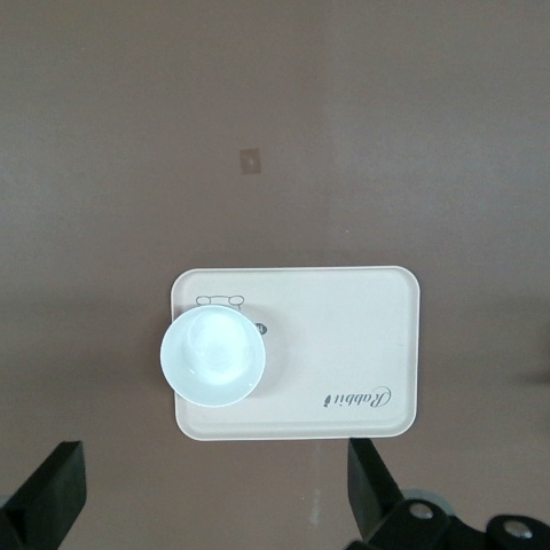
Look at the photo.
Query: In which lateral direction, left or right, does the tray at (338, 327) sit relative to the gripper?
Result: Right
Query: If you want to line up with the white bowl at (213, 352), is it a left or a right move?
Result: Left
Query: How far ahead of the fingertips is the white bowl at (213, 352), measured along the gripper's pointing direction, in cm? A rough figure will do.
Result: 38 cm
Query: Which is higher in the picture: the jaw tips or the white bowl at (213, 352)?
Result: The white bowl at (213, 352)
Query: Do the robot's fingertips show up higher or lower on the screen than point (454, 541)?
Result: Higher
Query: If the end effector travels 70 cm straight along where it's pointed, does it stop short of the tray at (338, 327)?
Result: No
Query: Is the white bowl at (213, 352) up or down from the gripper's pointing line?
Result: Down
